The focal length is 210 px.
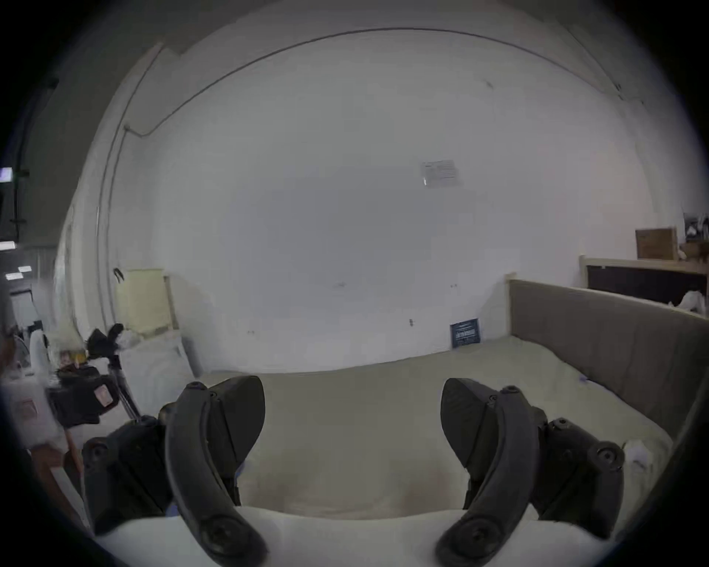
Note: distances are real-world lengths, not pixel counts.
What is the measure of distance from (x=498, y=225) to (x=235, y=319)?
68.22 inches

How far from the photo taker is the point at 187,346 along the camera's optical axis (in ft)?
4.269

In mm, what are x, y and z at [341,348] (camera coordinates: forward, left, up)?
(1160, 76, -369)

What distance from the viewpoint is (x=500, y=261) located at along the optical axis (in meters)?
1.028

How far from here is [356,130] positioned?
105.0 centimetres

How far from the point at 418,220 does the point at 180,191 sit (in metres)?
1.822

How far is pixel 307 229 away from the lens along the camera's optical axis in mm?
1135

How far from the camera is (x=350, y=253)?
1.119 meters

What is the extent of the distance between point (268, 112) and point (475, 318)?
1962 mm

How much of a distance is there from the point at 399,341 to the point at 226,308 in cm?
112.0

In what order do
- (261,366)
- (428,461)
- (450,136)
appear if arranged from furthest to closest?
(261,366) → (450,136) → (428,461)

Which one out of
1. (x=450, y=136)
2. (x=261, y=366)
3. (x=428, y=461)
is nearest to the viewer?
(x=428, y=461)

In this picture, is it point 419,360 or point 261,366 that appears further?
point 261,366

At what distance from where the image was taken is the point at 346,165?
108.0cm

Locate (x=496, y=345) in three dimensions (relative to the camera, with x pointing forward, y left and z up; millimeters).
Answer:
(910, -746, -322)

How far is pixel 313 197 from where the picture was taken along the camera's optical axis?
1117 millimetres

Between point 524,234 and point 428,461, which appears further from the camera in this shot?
point 524,234

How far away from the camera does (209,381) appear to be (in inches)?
40.69

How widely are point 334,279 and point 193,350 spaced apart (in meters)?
1.304

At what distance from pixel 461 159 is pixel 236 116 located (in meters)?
1.681

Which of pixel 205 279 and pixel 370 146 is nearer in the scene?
pixel 370 146

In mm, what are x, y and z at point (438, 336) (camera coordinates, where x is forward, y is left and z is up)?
(1101, -475, -293)

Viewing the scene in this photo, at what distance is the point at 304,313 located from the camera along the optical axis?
1172mm
